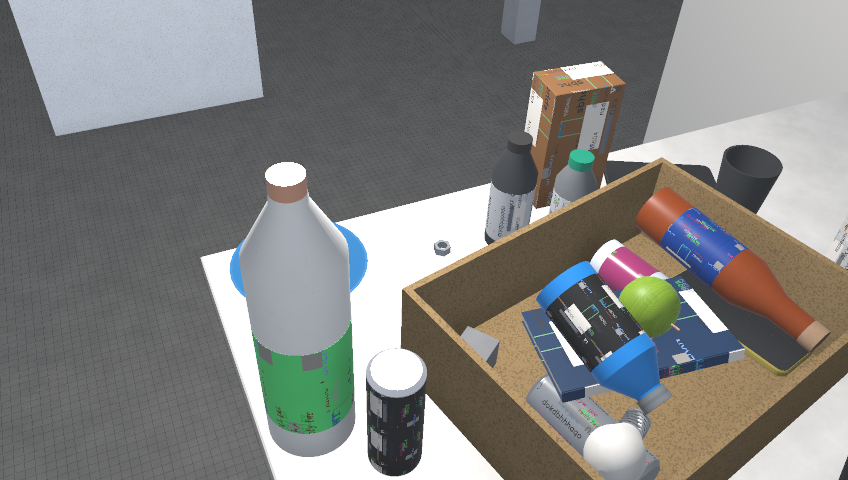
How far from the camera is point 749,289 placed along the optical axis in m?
0.779

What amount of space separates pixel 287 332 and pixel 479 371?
7.08 inches

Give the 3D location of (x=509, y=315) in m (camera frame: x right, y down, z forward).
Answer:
(0.101, 0.089, 0.862)

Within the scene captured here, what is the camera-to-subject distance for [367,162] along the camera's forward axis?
7.181 feet

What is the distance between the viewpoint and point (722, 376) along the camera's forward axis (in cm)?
80.6

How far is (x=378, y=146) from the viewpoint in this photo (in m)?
2.253

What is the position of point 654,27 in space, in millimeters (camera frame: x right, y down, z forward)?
(931, -858, 2956)

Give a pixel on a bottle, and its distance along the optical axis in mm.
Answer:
(725, 265), 792 mm

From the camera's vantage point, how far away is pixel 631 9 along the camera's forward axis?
3.077 meters

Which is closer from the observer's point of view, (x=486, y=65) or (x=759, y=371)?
(x=759, y=371)

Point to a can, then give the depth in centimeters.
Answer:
[395, 410], 62.8 centimeters

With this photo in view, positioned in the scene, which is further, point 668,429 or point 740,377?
point 740,377

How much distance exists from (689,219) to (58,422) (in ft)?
4.233

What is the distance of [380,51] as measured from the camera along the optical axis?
2.713 m

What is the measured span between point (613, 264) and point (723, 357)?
0.191 meters

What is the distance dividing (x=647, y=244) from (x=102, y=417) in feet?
3.756

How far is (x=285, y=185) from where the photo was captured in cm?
53.1

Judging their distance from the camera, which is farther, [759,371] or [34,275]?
[34,275]

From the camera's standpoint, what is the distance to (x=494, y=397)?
0.657 meters
